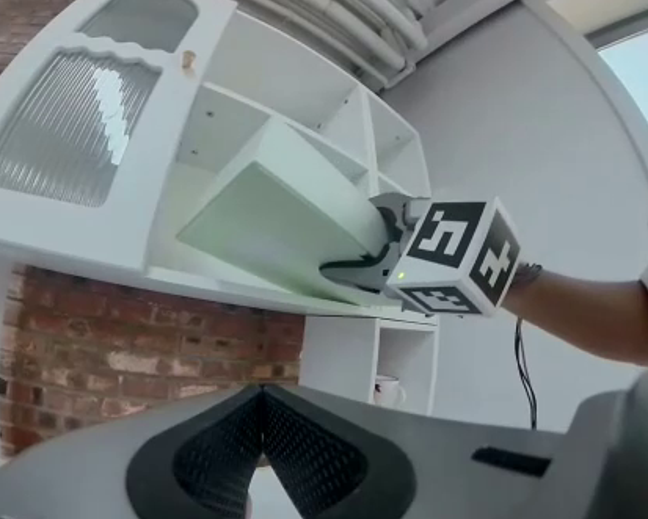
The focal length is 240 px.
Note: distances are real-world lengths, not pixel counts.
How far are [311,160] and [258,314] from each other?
1.699ft

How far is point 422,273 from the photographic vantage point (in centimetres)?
17.3

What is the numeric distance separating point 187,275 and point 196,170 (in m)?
0.384

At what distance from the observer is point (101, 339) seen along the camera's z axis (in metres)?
0.357

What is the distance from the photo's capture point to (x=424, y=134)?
1.237m

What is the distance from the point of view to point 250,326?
1.996 ft

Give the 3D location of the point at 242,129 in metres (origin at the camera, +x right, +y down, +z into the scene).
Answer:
(-0.147, -0.258, 0.413)

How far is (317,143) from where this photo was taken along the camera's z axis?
0.463 m

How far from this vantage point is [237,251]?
316 mm

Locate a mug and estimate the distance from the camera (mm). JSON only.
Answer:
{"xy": [388, 388], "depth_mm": 596}

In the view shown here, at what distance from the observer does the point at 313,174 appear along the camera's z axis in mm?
203

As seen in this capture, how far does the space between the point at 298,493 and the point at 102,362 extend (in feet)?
1.867

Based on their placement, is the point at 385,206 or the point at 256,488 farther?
the point at 256,488

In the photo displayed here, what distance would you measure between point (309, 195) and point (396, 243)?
10.5cm

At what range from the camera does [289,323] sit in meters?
0.696

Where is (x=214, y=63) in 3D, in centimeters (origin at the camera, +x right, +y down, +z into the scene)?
(-27.0, -55.9, 51.1)

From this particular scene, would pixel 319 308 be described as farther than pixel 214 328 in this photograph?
No

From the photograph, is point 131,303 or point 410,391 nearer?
point 131,303

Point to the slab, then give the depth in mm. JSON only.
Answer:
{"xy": [270, 220], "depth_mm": 225}
